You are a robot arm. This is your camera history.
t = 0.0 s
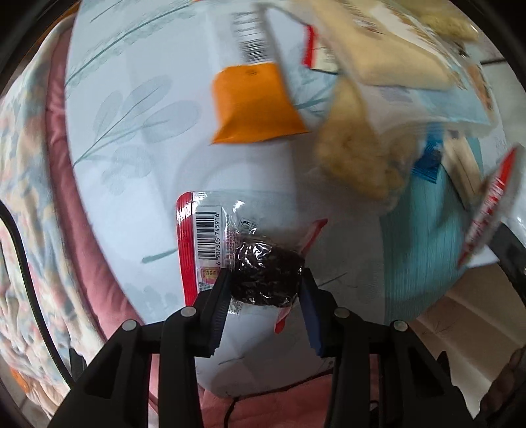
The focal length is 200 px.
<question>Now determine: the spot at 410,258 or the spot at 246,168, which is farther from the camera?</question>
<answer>The spot at 410,258</answer>
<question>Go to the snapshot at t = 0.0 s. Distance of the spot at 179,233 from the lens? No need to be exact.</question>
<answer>12 cm</answer>
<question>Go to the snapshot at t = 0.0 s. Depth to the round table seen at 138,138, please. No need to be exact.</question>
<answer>10 cm</answer>
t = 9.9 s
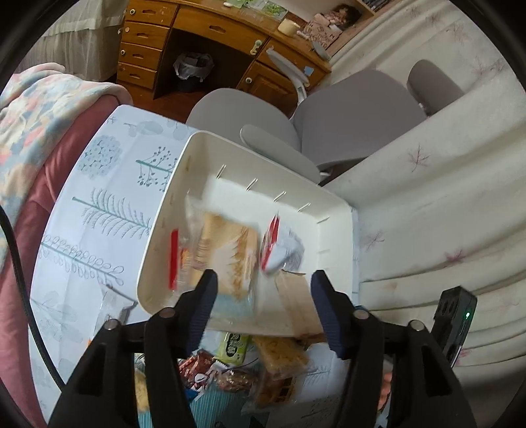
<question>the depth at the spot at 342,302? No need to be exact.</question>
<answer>8 cm</answer>
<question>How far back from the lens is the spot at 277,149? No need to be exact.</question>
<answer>41 cm</answer>
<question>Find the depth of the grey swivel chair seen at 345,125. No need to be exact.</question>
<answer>54 cm</answer>
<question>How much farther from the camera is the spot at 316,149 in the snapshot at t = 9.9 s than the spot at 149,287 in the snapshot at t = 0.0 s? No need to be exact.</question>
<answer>48 cm</answer>
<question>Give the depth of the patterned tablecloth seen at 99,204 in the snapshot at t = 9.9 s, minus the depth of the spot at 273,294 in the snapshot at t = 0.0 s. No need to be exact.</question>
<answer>12 cm</answer>
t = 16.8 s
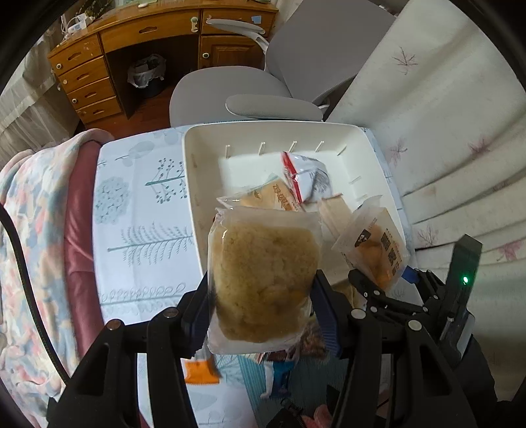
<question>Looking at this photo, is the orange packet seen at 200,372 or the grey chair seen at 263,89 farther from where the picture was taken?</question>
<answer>The grey chair</answer>
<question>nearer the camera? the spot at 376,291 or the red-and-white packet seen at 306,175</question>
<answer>The spot at 376,291</answer>
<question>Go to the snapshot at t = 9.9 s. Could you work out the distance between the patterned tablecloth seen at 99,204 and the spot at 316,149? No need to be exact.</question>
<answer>60 cm</answer>
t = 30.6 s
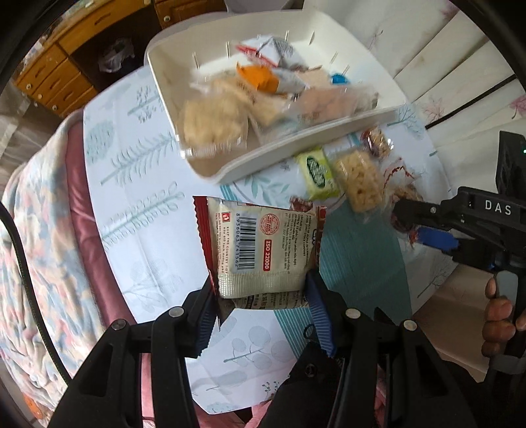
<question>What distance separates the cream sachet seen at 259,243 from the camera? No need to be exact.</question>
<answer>10 cm</answer>
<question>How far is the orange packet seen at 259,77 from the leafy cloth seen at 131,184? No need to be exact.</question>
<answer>23 cm</answer>
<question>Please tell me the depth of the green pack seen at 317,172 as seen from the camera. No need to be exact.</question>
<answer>26 cm</answer>
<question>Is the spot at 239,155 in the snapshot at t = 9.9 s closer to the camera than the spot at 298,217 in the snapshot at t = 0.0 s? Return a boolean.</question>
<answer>False</answer>
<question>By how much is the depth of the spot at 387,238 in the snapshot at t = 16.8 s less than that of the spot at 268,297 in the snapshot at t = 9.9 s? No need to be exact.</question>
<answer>10 cm</answer>
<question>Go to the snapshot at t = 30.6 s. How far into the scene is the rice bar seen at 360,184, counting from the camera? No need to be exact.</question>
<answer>25 cm</answer>
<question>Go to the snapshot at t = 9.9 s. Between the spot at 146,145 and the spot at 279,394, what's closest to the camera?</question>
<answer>The spot at 279,394</answer>
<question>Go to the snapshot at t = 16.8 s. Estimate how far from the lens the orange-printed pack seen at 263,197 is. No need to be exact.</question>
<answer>28 cm</answer>
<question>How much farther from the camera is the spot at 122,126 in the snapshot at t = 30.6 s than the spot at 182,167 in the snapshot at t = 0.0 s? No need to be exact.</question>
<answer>14 cm</answer>
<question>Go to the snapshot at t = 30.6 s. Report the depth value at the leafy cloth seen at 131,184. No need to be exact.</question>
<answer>25 cm</answer>
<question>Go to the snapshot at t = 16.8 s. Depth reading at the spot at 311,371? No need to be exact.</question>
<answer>28 cm</answer>
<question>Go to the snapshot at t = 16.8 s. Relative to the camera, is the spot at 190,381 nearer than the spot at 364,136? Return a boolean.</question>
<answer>True</answer>
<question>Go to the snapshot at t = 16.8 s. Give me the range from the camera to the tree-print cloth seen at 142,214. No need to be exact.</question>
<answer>28 cm</answer>
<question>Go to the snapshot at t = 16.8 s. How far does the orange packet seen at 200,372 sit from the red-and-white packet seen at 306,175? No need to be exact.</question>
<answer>34 cm</answer>
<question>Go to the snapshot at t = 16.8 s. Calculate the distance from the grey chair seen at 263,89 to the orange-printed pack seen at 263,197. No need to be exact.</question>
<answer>61 cm</answer>
